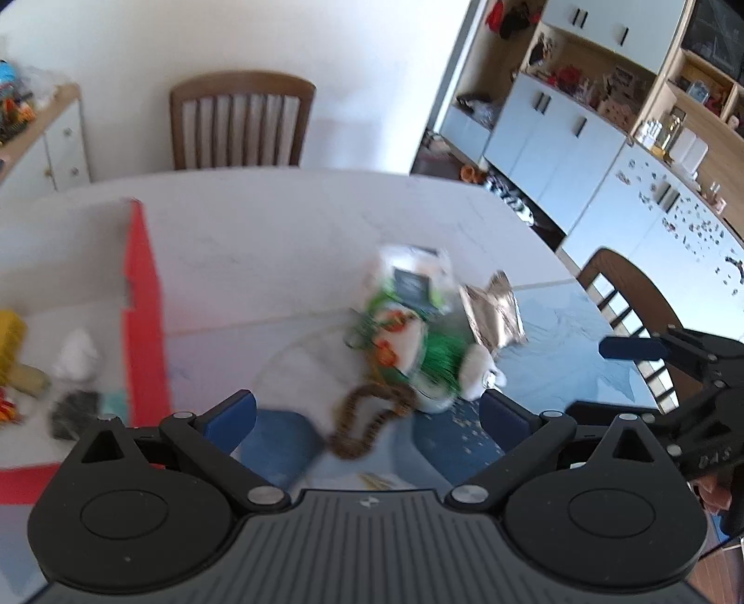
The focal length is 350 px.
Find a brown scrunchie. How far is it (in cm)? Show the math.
Pixel: (347, 447)
Opposite edges: (330, 449), (398, 385)
Size in pixels = sqrt((398 - 330)^2 + (449 - 385)^2) = 93 px
Real size ≈ 7.5 cm
Depth = focal length * real size / size in pixels = 350 * 7.5 / 93 = 28.2 cm
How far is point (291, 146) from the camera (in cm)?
106.0
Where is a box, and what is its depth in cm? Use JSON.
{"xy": [76, 267], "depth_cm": 24.3}
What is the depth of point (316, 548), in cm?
4.6
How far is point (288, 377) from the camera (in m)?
0.296
